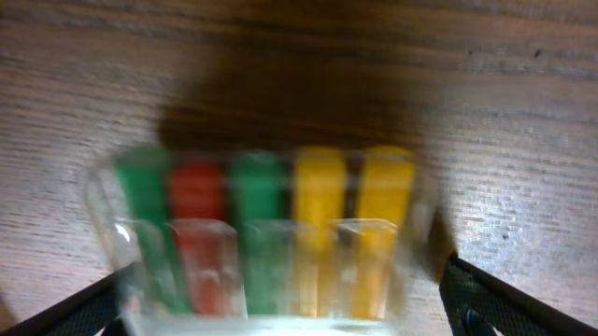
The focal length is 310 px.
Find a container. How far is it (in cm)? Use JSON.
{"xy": [263, 239], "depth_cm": 6.4}
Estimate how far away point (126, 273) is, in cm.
6.8
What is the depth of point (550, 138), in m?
0.07
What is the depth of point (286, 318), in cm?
6.8
